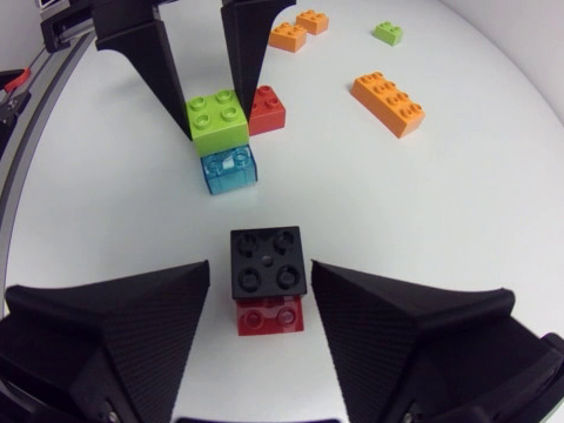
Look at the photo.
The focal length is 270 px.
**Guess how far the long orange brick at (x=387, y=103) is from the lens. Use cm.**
approximately 19.7 cm

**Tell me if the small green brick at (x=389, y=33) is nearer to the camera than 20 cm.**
no

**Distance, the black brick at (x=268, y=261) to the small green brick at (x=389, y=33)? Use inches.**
approximately 13.3 in

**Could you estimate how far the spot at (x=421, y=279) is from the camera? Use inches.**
approximately 6.0 in

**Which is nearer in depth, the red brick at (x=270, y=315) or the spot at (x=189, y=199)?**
the red brick at (x=270, y=315)

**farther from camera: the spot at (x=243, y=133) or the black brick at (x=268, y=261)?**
the spot at (x=243, y=133)

